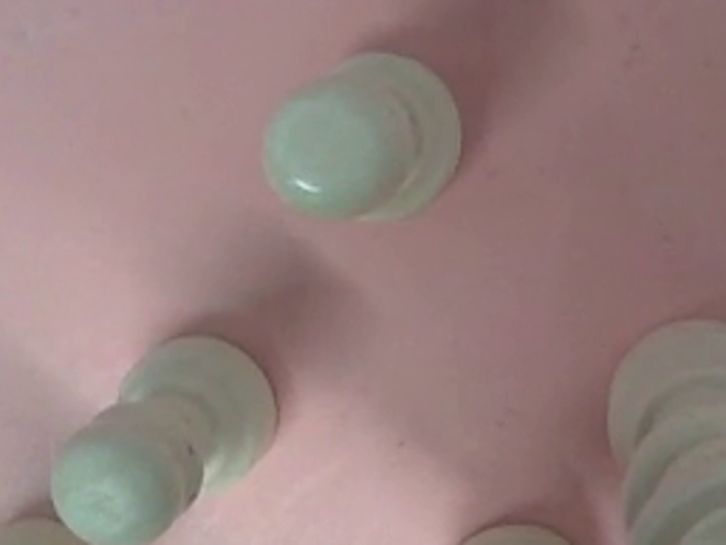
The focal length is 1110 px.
Less than 0.2 m from the camera: is that where the point at [605, 179] is? True or false? Answer: true
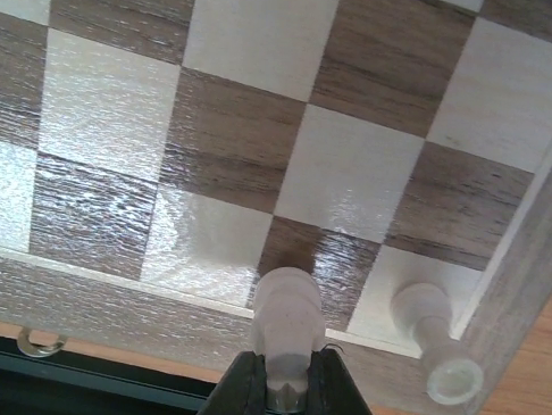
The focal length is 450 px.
Less than 0.05 m from the camera: is that where the point at [61, 85] is? True or false? Answer: false
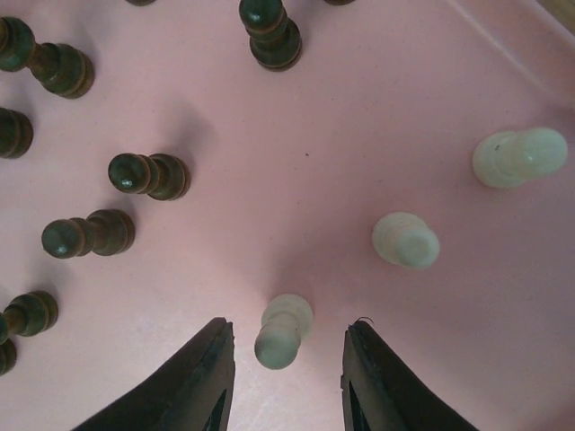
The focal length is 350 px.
Less than 0.05 m from the camera: is that where the point at [546, 236] is? True or false? Answer: false
